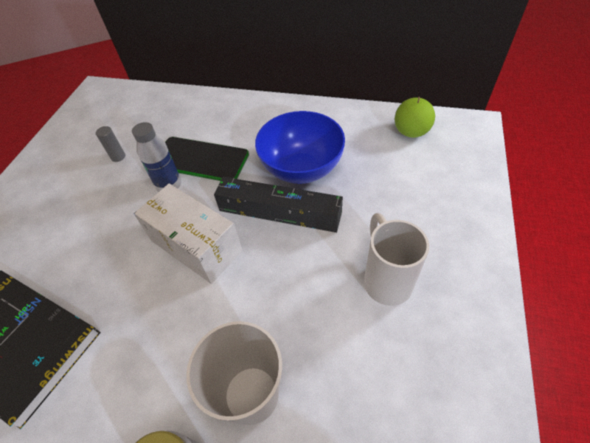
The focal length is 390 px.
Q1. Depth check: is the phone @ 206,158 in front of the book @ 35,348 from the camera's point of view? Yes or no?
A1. No.

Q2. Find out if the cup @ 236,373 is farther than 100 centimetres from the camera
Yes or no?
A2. No.

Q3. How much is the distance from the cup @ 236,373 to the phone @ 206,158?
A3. ~36.8 centimetres.

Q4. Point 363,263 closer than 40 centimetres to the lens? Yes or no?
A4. No.

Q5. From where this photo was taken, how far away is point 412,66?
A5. ~82.5 centimetres.

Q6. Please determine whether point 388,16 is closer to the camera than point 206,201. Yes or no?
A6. No.

